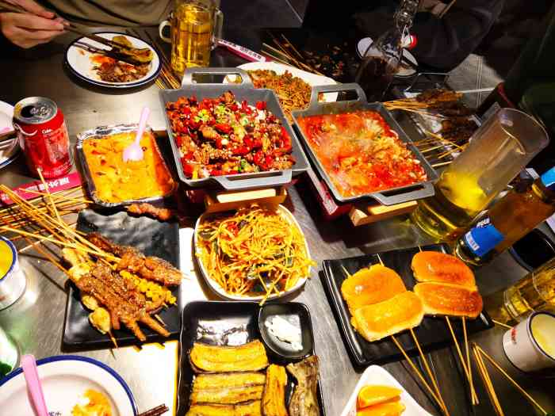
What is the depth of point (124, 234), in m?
0.56
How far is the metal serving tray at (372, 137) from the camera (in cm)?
73.1
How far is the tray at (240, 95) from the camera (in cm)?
67.1
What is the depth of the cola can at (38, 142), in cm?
61.2
